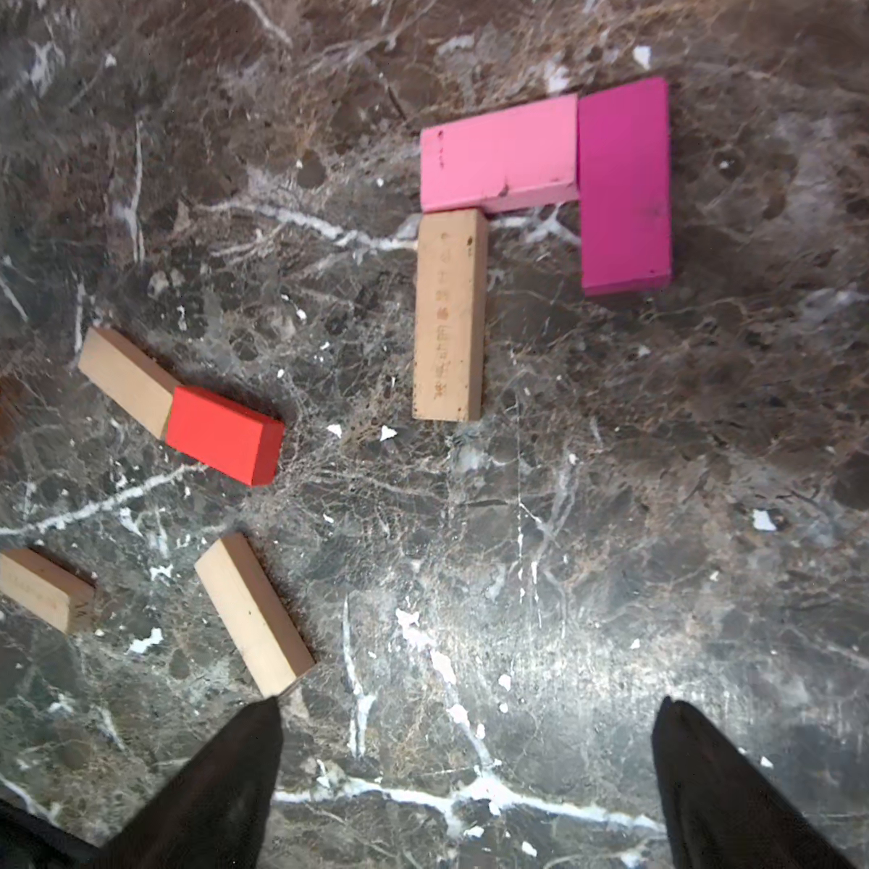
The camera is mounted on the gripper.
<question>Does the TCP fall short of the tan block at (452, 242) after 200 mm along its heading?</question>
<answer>No.</answer>
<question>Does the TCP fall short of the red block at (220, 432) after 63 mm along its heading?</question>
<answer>Yes.</answer>
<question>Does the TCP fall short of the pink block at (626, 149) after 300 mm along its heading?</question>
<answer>No.</answer>
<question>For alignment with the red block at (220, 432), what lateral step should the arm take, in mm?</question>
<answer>120 mm to the left.</answer>
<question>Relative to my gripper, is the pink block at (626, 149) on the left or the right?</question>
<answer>Right.</answer>
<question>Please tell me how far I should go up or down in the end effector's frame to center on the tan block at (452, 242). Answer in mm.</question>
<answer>69 mm up.</answer>
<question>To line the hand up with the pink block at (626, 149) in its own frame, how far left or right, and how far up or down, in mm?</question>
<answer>53 mm to the right, then 98 mm up.</answer>
